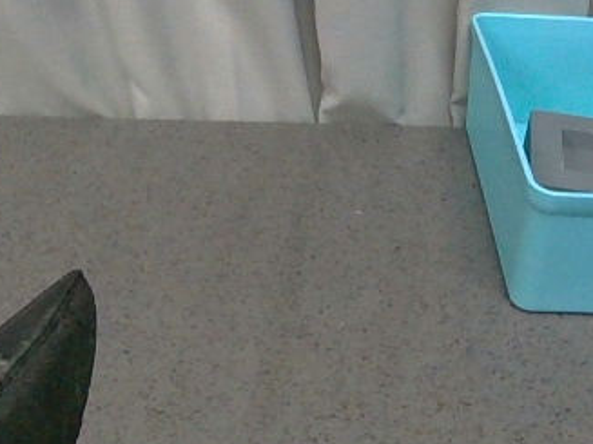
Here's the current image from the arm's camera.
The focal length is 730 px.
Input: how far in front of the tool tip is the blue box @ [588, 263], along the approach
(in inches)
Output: 10.2
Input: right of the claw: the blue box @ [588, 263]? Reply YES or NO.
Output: YES
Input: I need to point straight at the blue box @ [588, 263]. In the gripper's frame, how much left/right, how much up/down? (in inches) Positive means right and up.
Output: (5.9, -7.9)
